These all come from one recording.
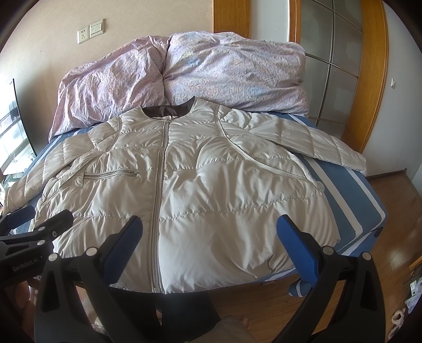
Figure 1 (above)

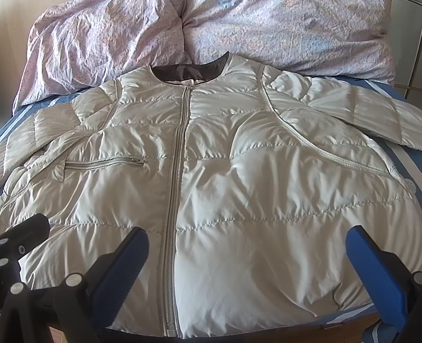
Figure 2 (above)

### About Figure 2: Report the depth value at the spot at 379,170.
About 24.2 cm.

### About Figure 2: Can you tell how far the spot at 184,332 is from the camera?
About 15.7 cm.

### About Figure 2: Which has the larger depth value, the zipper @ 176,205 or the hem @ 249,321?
The zipper.

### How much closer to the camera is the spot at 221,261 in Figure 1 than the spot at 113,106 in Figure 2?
29.3 cm.

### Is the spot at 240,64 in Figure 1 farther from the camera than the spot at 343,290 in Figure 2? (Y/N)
Y.

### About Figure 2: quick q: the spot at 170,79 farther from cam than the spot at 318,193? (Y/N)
Y.

